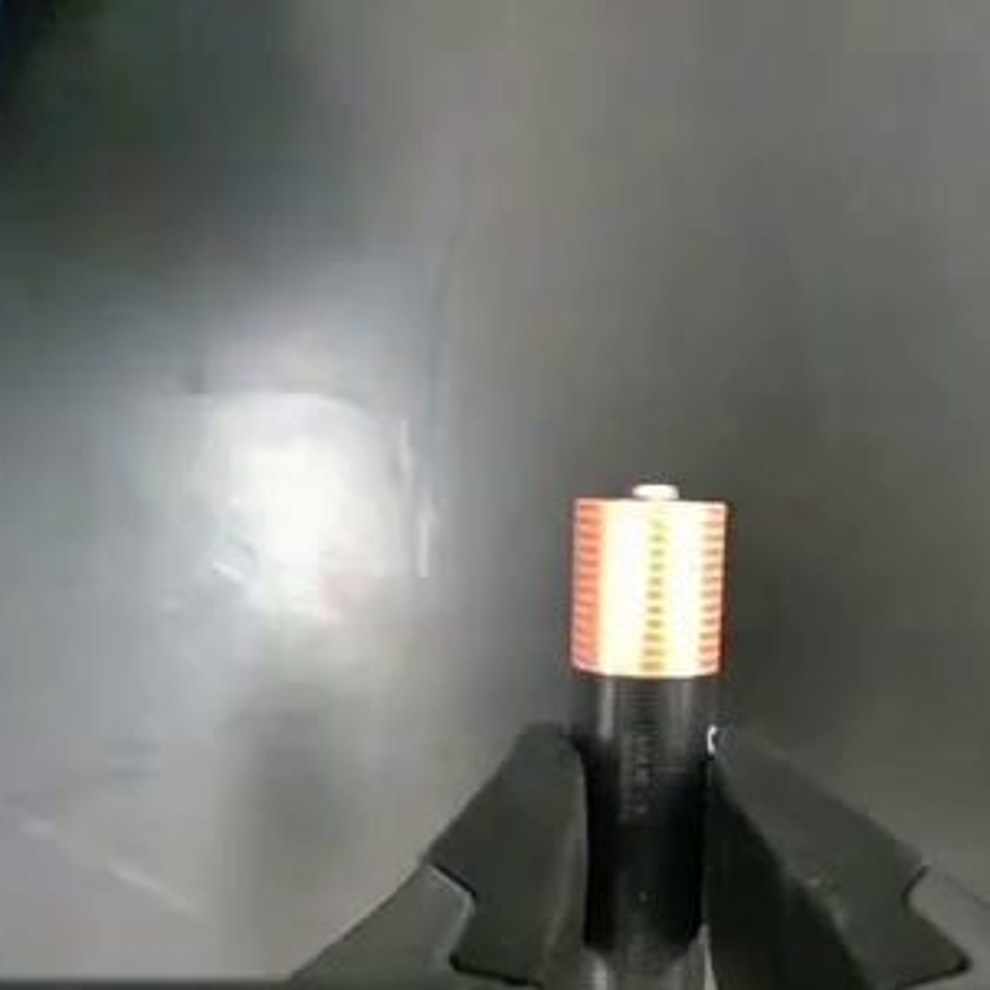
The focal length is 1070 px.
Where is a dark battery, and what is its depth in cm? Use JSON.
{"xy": [647, 539], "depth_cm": 9.1}
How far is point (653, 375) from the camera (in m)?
0.129
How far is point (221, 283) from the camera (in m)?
0.130
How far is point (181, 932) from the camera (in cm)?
13.8
